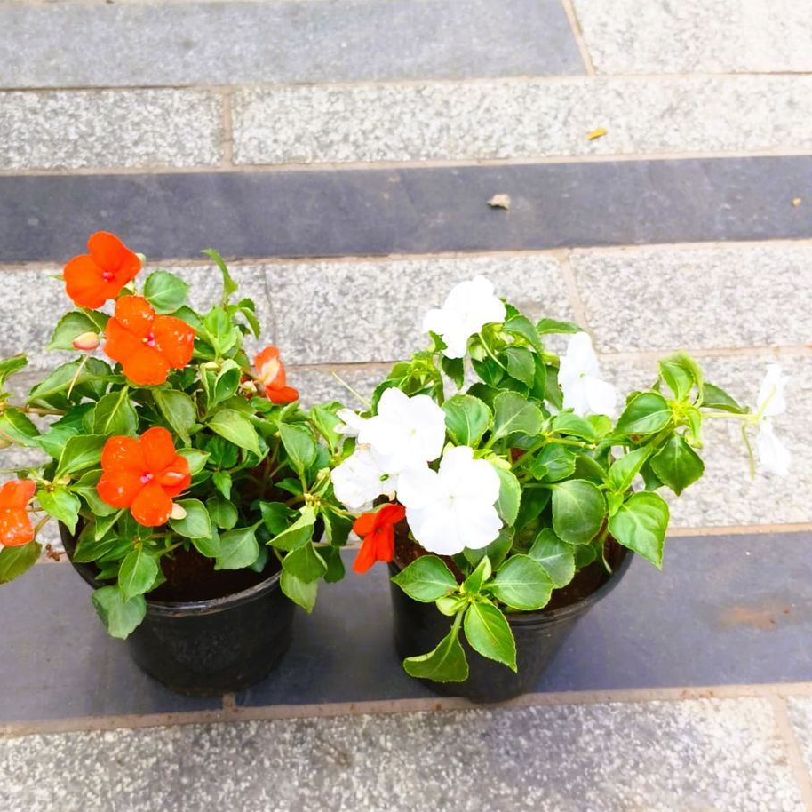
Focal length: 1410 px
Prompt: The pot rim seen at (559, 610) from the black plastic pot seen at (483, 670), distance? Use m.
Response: Estimated: 0.12 metres.

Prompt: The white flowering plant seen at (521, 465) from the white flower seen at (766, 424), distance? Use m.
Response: Estimated: 0.14 metres.

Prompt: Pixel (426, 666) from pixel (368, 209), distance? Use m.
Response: Estimated: 0.63 metres.

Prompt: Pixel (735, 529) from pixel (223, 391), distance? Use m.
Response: Estimated: 0.50 metres.

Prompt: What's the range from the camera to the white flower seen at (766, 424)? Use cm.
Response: 76 centimetres or so.

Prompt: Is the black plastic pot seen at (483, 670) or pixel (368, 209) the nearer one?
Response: That's the black plastic pot seen at (483, 670).

